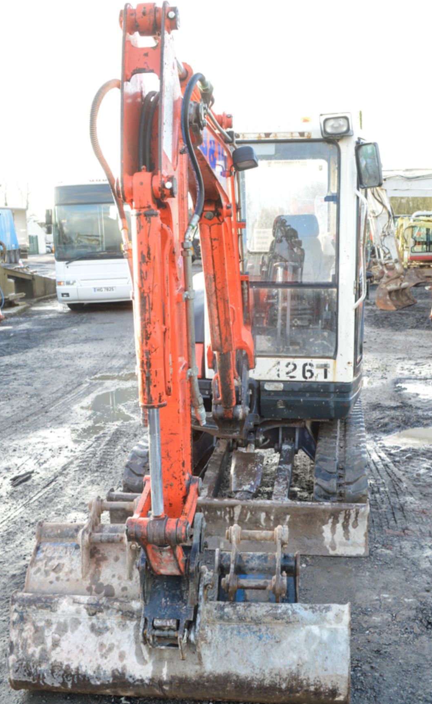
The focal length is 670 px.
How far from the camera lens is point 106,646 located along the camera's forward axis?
2933mm

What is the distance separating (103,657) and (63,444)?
161 inches

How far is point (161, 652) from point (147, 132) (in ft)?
7.13

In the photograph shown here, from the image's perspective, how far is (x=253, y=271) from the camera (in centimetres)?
484

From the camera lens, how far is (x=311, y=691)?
2826 mm

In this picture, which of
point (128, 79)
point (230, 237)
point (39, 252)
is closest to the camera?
point (128, 79)

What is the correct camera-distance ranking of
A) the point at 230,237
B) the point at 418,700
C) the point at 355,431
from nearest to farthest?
the point at 418,700, the point at 230,237, the point at 355,431

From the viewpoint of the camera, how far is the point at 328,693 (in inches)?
111

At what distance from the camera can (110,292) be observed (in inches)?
688

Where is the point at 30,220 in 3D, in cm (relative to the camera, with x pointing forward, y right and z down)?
(5836, -1610, -1141)

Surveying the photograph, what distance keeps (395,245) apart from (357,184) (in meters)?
13.3

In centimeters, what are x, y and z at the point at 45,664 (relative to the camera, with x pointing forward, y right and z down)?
(293, -76, 139)

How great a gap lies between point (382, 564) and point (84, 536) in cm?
196

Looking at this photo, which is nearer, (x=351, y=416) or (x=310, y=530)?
(x=310, y=530)

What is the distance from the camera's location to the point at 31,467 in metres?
6.16

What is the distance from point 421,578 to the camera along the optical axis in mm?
4036

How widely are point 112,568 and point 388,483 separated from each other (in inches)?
115

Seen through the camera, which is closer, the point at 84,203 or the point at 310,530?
the point at 310,530

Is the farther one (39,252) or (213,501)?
(39,252)

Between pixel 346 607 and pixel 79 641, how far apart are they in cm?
119

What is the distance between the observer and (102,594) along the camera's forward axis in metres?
3.33

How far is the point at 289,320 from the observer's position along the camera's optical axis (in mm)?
4830

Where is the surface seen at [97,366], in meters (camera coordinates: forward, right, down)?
(10.88, -1.92, 0.24)
